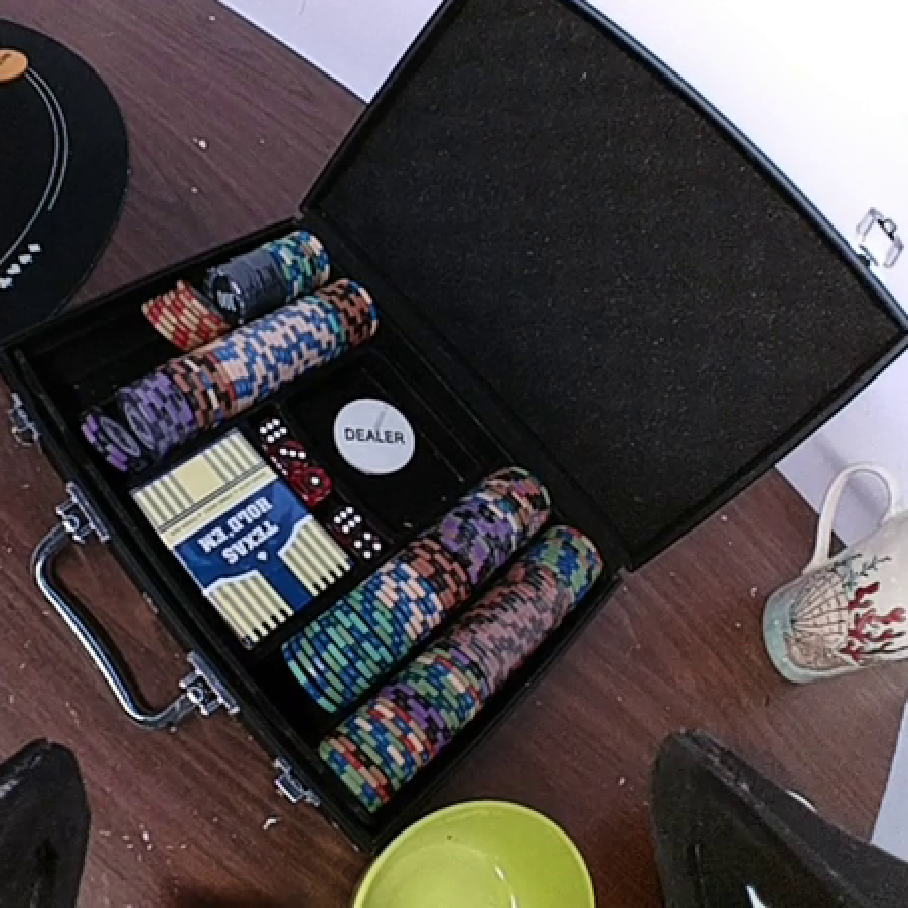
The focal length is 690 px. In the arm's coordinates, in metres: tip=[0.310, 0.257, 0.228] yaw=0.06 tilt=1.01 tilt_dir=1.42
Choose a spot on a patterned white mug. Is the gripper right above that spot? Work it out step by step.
Patterned white mug: at (896, 596)
Going straight down, the gripper lands at: (214, 797)
Offset right in the picture ~ 0.361 m
Offset up in the picture ~ 0.070 m
Picture right, in the arm's axes = (cos(yaw), sin(yaw)) = (cos(0.06), sin(0.06)) = (0.998, 0.060)
Picture up, in the arm's axes = (-sin(yaw), cos(yaw)) = (-0.060, 0.998)
Move = offset right * picture right + offset up * picture up = 0.361 * (0.998, 0.060) + 0.070 * (-0.060, 0.998) = (0.356, 0.092) m
Target = tip + move = (0.310, 0.257) + (0.356, 0.092) = (0.666, 0.349) m
Length of the move = sqrt(0.356**2 + 0.092**2) = 0.368 m
Lined up (within 0.02 m)? 0.368 >= 0.02, so no
